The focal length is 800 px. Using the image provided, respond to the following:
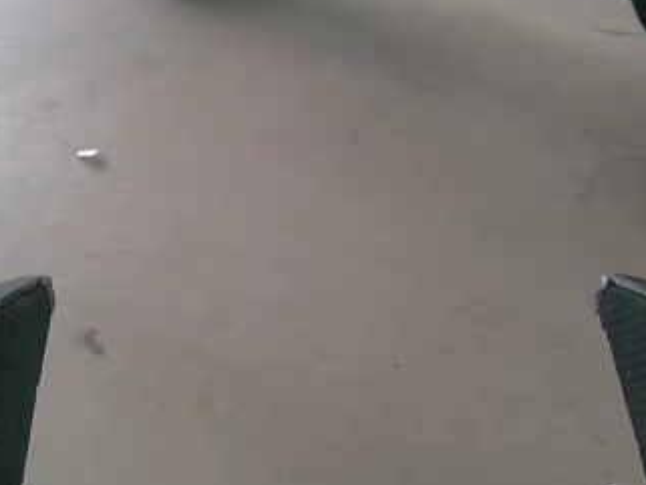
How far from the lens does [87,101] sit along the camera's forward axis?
248 mm

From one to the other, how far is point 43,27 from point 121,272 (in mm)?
133

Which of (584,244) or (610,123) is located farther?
(610,123)

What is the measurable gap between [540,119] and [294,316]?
0.457ft

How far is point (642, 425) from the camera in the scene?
0.309ft

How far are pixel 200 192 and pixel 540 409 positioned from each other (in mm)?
106

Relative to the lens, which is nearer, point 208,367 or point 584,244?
point 208,367

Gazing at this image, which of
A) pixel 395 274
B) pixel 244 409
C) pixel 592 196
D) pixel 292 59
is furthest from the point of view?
pixel 292 59

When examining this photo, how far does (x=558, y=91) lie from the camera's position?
0.997 ft

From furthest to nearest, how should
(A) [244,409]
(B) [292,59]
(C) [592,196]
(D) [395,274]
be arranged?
(B) [292,59], (C) [592,196], (D) [395,274], (A) [244,409]

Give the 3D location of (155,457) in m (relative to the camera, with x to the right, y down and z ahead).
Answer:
(-0.033, 0.043, 0.153)

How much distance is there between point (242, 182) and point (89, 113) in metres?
0.06

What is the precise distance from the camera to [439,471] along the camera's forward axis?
16.4 centimetres

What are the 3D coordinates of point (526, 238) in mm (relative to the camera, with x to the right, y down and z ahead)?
(57, -1, 231)

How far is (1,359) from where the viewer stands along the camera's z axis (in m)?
0.08

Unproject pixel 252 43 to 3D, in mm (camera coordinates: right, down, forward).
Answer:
(-27, -75, 297)

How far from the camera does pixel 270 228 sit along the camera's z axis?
0.21m

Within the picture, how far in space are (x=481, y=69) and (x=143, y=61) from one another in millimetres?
127

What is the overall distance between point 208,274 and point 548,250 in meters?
0.10

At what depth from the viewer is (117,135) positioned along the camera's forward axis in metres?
0.24

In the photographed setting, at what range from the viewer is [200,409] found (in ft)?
0.54

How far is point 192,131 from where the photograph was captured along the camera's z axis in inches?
9.64

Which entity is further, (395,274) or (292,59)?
(292,59)
